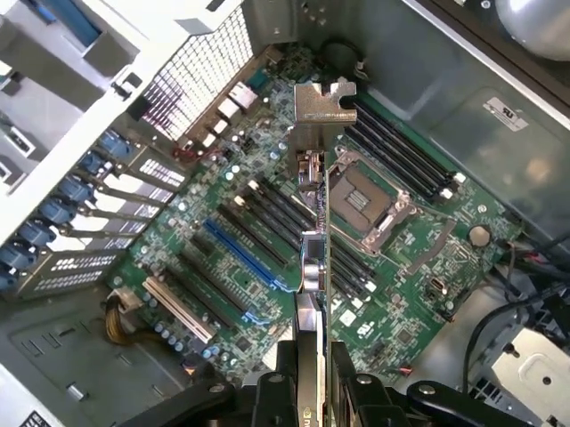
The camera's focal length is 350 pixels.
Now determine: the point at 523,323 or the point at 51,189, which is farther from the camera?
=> My answer is the point at 523,323.
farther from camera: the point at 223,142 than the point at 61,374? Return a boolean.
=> true
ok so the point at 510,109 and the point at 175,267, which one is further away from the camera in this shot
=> I think the point at 175,267.
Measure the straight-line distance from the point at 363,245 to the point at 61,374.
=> Around 26.2cm.
